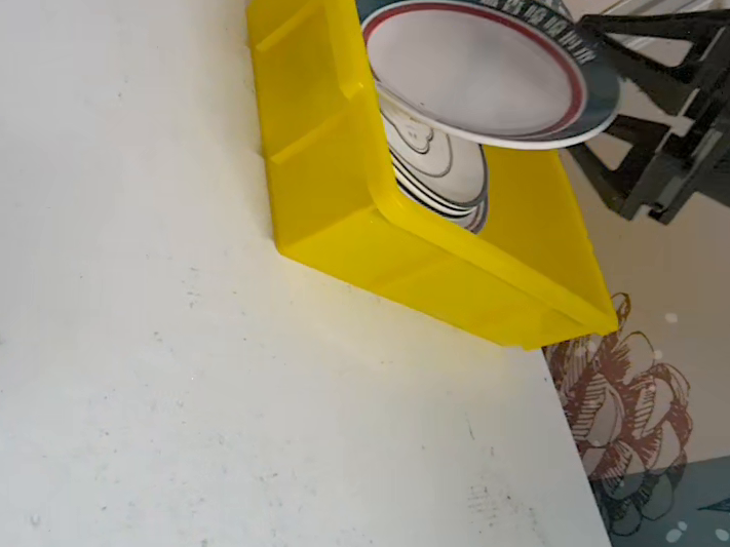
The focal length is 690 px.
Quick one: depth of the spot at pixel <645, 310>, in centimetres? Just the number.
82.5
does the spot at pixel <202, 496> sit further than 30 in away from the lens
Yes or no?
No
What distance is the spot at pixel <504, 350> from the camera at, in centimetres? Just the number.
72.9
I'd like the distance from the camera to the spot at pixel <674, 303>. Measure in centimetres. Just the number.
81.0
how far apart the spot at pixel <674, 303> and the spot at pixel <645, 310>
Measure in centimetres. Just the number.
2.7
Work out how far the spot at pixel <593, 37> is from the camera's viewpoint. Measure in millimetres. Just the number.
446
